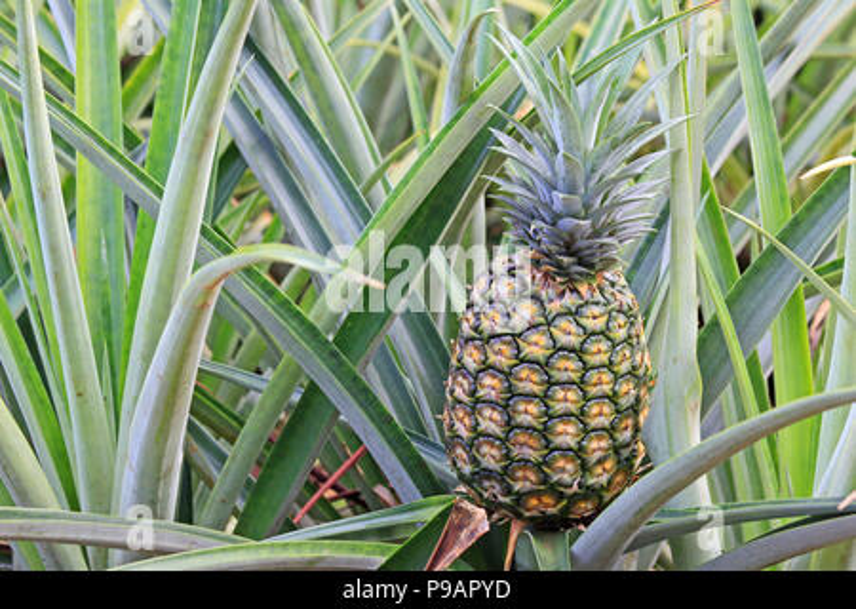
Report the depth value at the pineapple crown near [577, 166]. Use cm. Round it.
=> Approx. 89 centimetres.
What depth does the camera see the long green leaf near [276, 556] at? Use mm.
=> Approx. 854 millimetres.
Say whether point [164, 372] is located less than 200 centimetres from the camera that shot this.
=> Yes.
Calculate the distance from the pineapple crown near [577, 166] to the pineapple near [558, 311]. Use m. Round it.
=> Approx. 0.10 metres.
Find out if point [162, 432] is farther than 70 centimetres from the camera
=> Yes.
